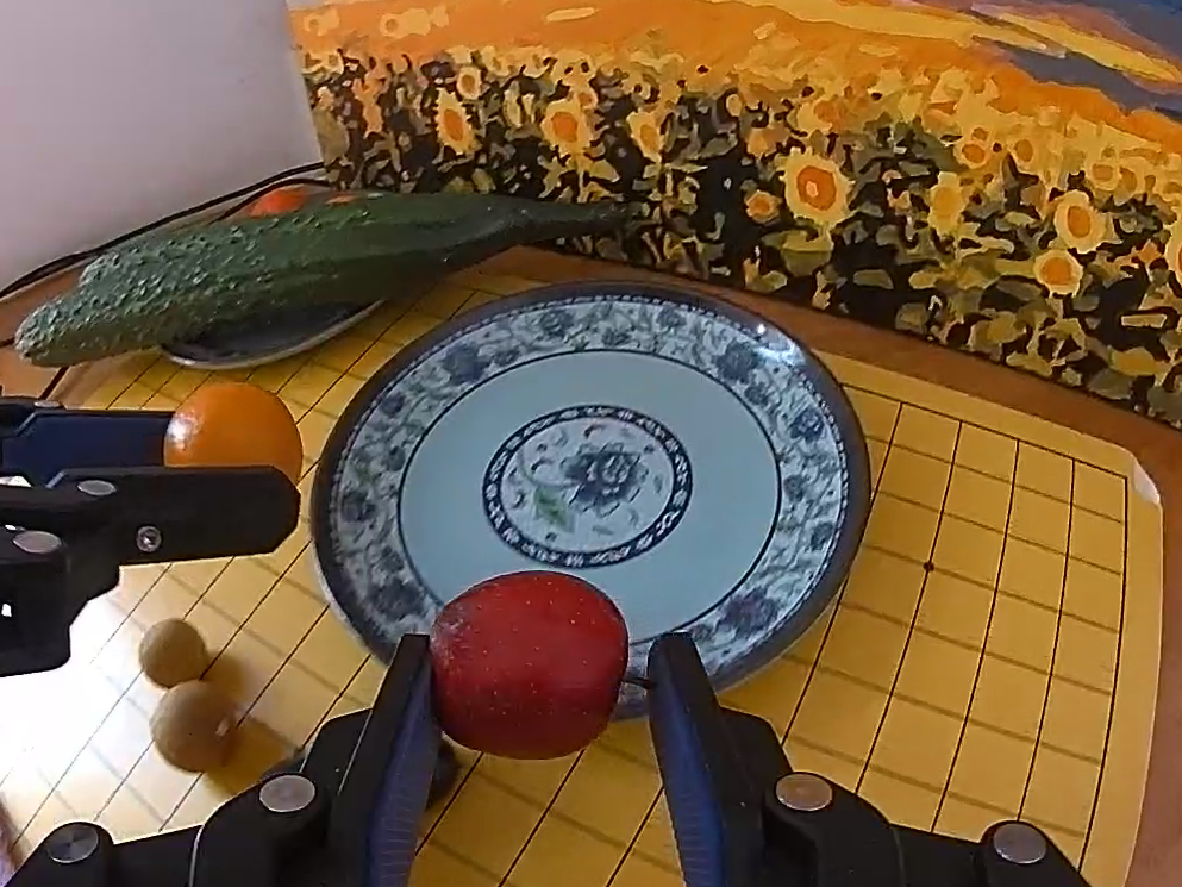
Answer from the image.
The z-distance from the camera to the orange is 15.4 cm.
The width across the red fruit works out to 2.9 cm.
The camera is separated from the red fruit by 10.3 cm.
